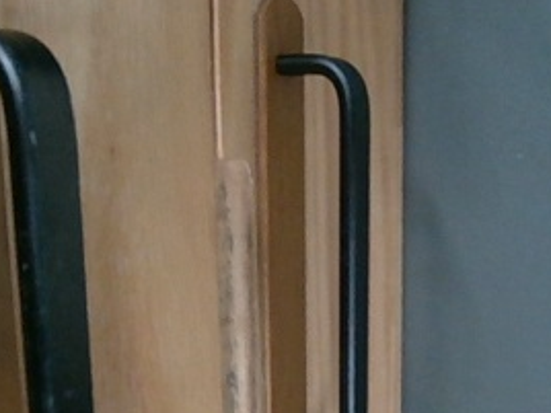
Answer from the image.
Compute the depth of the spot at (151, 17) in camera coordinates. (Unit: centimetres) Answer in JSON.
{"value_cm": 23}
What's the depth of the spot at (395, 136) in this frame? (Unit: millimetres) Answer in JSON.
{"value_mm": 406}
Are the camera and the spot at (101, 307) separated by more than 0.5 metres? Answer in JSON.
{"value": false}
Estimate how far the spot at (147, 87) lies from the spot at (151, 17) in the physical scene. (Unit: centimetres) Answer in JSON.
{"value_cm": 2}
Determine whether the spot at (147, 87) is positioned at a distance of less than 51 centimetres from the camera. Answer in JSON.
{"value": true}
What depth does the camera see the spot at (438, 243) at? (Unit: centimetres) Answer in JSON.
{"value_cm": 41}
